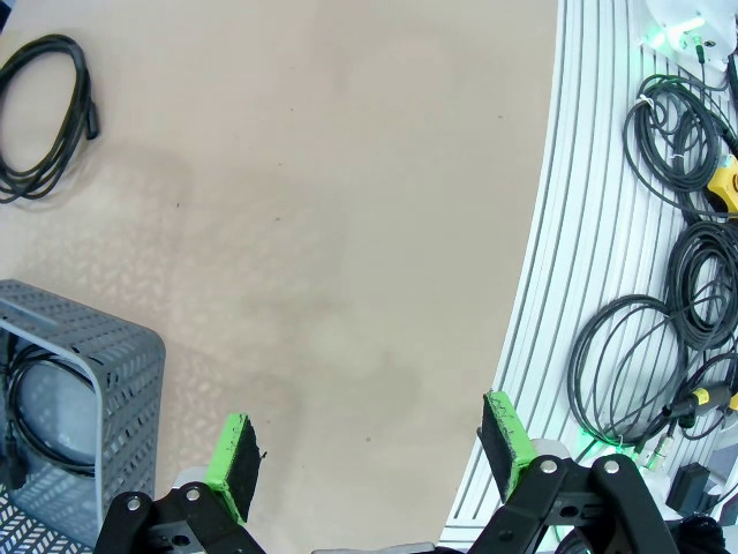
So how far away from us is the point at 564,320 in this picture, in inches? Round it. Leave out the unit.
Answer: 20
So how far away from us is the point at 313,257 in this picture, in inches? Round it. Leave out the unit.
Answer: 13
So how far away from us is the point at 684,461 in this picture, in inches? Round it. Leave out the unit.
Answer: 22
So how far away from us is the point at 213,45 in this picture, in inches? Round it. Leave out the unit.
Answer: 12
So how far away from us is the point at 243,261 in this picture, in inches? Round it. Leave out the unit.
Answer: 13
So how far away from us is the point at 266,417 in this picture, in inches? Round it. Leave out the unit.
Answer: 13
